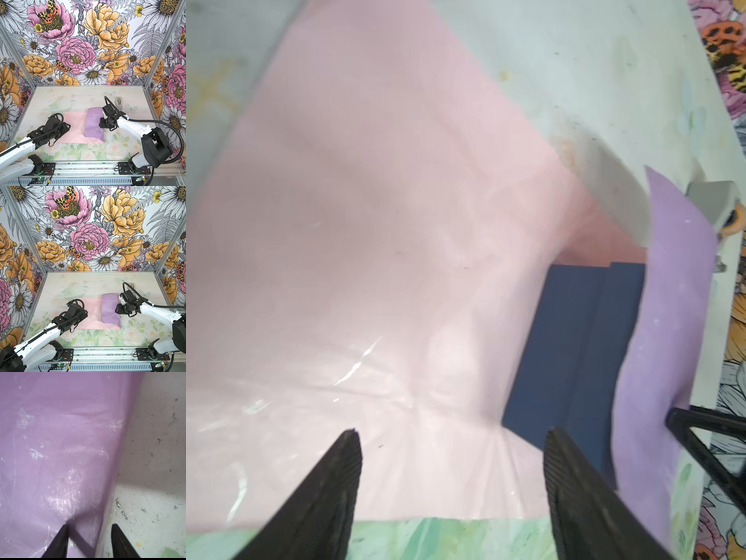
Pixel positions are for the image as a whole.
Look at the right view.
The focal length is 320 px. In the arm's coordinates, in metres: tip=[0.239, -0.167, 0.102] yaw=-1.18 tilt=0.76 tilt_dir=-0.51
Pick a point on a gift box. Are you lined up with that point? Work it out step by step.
Gift box: at (565, 349)
Going straight down, the gripper lands at: (347, 370)
Error right in the image ≈ 0.133 m
Error up in the image ≈ -0.002 m
Image right, in the arm's axes = (cos(yaw), sin(yaw)) = (cos(-1.18), sin(-1.18)) = (0.381, -0.925)
Image up, in the arm's axes = (-sin(yaw), cos(yaw)) = (0.925, 0.381)
Move = error right * image right + error up * image up = 0.133 * (0.381, -0.925) + (-0.002) * (0.925, 0.381) = (0.049, -0.124) m
New position = tip + move = (0.239, -0.167) + (0.049, -0.124) = (0.288, -0.291) m
Length of the move = sqrt(0.049^2 + (-0.124)^2) = 0.133 m
Lined up (within 0.02 m)? 0.133 >= 0.02, so no
